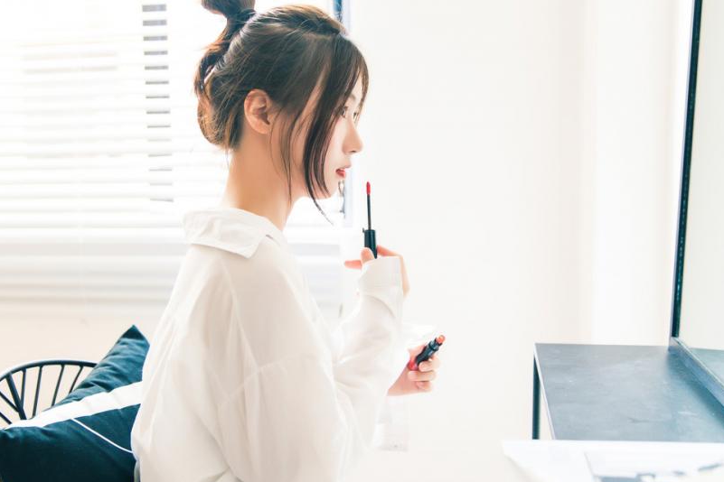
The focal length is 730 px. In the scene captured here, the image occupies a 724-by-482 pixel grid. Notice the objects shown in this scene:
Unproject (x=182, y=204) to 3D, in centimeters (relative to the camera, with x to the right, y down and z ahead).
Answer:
(-44, -9, 178)

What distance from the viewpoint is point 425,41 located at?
63.6 inches

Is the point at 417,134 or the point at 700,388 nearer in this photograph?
the point at 700,388

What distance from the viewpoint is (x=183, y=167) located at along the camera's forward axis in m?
1.75

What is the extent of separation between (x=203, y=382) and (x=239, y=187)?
28 centimetres

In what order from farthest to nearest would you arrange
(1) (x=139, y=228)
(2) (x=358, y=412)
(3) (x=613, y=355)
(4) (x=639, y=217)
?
1. (1) (x=139, y=228)
2. (4) (x=639, y=217)
3. (3) (x=613, y=355)
4. (2) (x=358, y=412)

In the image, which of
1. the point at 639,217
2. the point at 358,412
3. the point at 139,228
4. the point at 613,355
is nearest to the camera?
the point at 358,412

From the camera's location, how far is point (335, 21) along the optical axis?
1.06 meters

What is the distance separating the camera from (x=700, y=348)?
1.08 m

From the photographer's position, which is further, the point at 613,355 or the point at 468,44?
the point at 468,44

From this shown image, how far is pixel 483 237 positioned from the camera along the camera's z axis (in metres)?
1.66

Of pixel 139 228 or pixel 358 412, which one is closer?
pixel 358 412

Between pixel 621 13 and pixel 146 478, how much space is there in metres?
1.23

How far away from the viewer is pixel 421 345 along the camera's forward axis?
124 centimetres

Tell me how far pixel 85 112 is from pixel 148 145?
0.66ft

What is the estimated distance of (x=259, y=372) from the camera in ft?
2.76

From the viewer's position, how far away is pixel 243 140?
1024 mm

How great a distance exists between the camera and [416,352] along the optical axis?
1.24 metres

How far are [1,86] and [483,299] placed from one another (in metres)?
1.32

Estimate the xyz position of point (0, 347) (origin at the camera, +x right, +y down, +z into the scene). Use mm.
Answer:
(-947, 278, 1894)

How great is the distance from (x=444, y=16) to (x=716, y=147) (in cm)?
73

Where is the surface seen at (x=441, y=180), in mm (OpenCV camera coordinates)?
(179, -136, 1651)

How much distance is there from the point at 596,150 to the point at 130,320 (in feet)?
3.85
